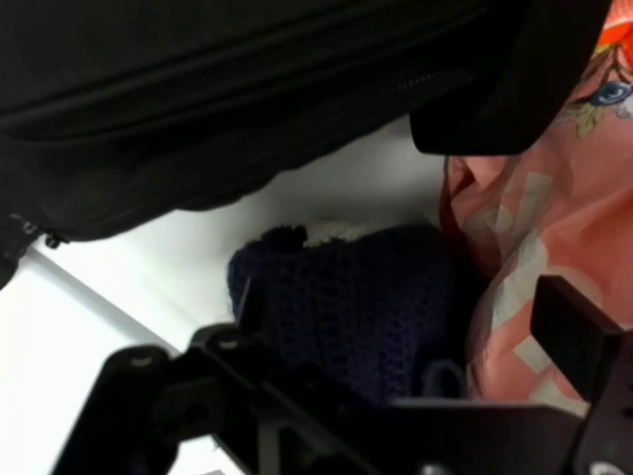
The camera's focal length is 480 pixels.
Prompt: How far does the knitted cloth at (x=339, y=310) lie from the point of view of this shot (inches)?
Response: 9.6 in.

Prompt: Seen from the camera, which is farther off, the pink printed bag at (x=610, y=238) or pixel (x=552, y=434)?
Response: The pink printed bag at (x=610, y=238).

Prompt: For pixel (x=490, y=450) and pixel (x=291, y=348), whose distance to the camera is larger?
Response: Pixel (x=291, y=348).

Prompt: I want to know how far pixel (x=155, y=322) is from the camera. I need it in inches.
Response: 13.2 in.

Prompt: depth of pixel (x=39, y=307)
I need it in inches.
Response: 11.7 in.

